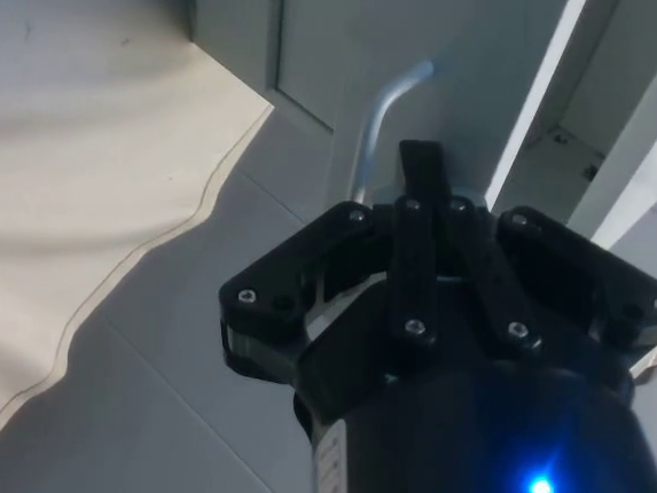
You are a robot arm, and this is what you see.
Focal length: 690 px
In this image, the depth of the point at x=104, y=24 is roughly 0.490 m.
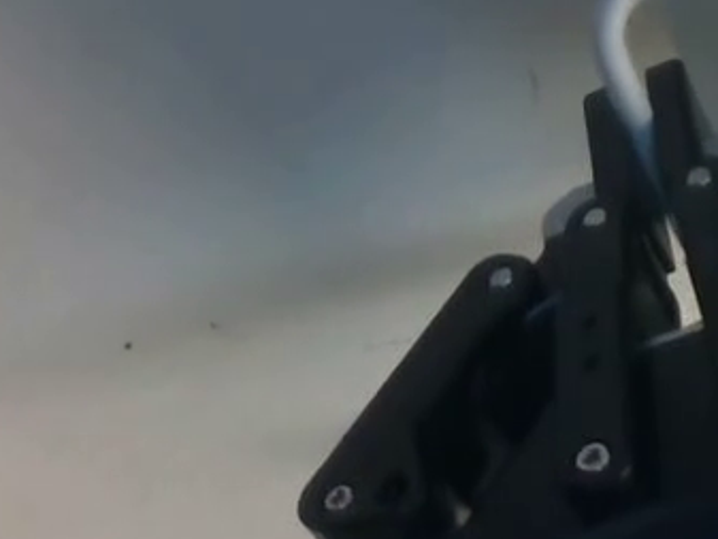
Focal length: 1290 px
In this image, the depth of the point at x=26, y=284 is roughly 0.491 m.
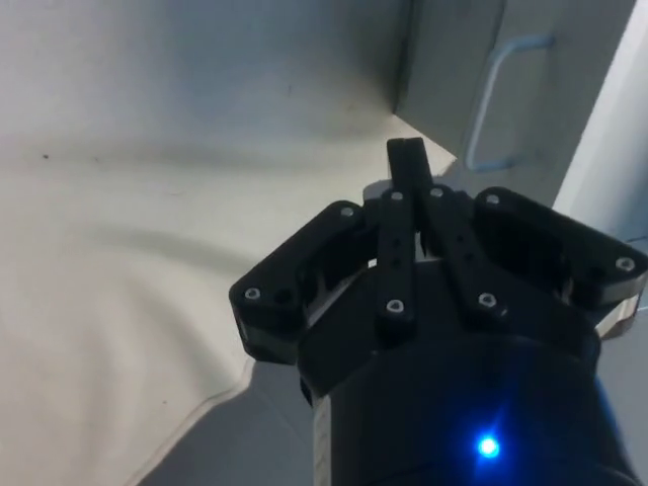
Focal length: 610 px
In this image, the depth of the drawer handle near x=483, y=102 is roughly 0.277 m.
